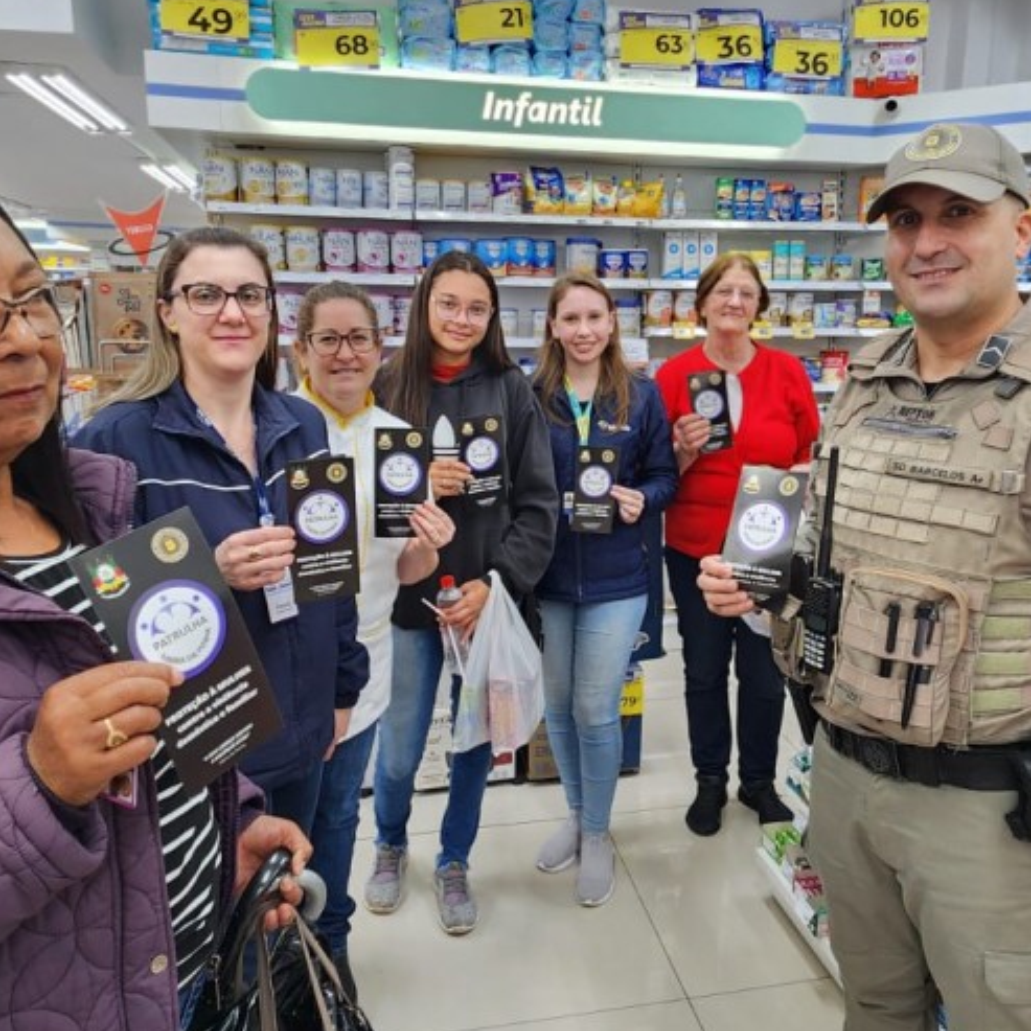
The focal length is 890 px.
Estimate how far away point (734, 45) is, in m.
4.68
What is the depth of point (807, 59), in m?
4.82
